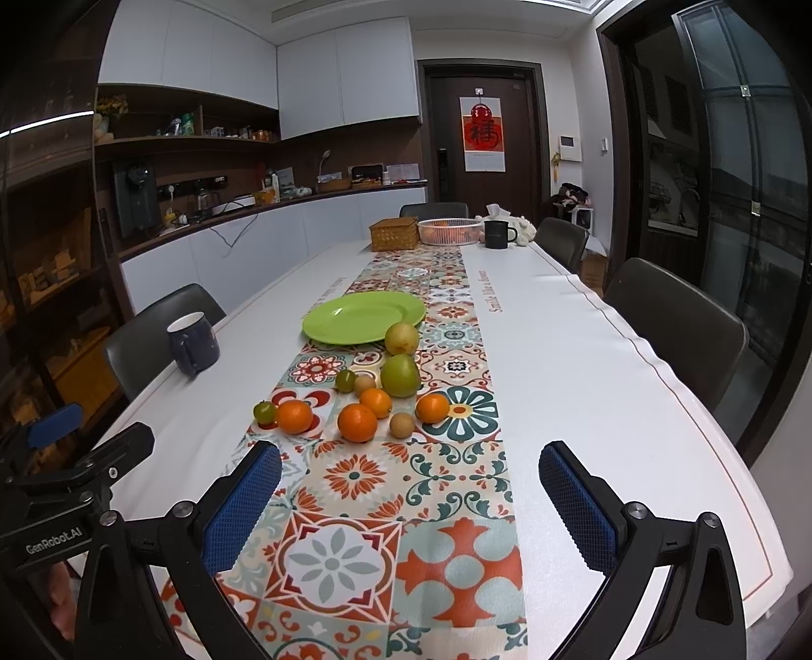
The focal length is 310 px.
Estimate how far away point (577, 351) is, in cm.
42.7
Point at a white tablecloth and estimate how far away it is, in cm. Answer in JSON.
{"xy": [584, 356], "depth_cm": 41.5}
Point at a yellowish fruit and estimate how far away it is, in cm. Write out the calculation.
Position in the image: (402, 338)
Opposite edges: (384, 339), (419, 339)
Size in the image = 419 - 384 = 35 px
Actual size ~ 4.8 cm
Distance from the camera = focal length * actual size / size in the image = 310 * 4.8 / 35 = 42.5 cm
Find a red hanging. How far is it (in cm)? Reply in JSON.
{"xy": [480, 132], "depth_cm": 204.7}
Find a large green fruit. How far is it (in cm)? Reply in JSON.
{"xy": [400, 375], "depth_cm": 34.9}
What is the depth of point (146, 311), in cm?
51.6
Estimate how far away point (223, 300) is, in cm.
127.4
